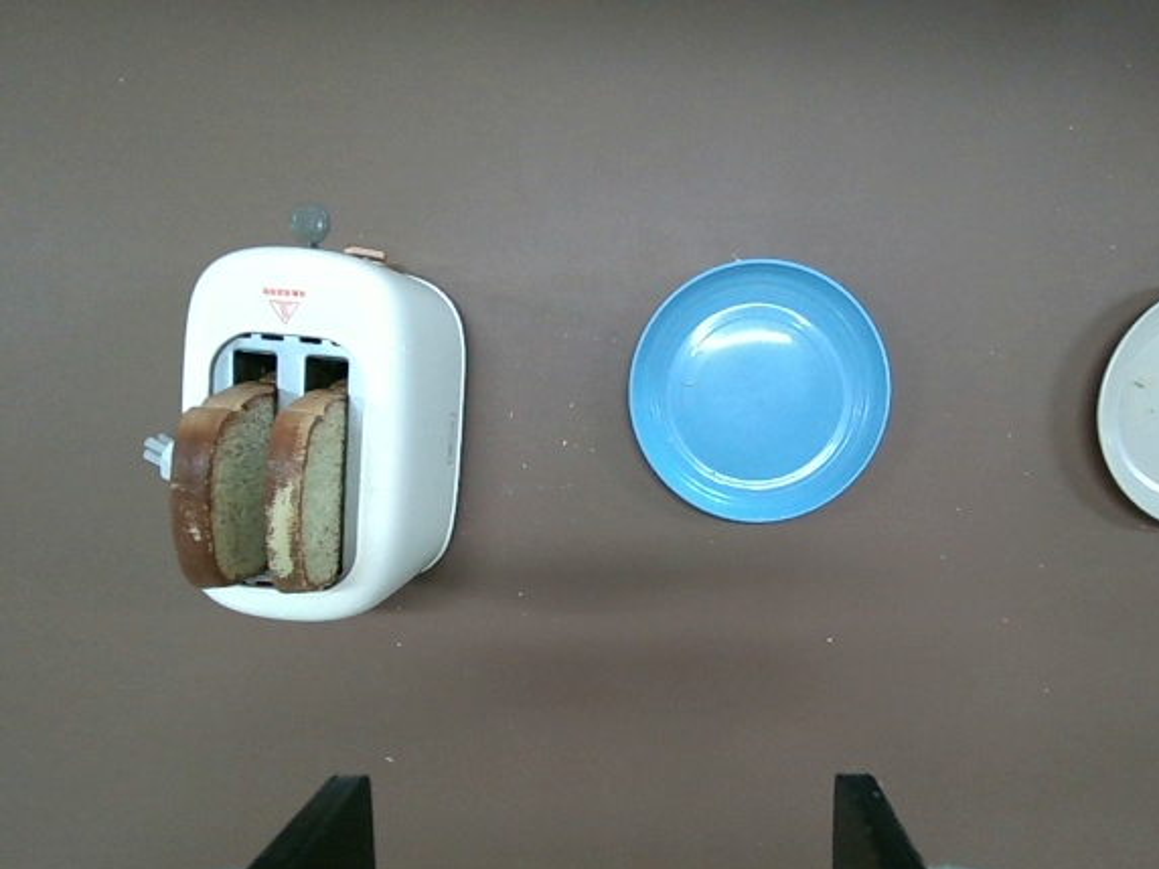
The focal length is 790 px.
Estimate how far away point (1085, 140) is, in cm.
59.6
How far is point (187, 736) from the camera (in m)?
0.649
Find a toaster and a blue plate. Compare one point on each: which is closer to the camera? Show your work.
Toaster: pixel (406, 406), depth ≈ 47.0 cm
Blue plate: pixel (758, 389), depth ≈ 61.1 cm
Comparison: 47.0 < 61.1
Closer: toaster
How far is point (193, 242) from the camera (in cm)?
59.3
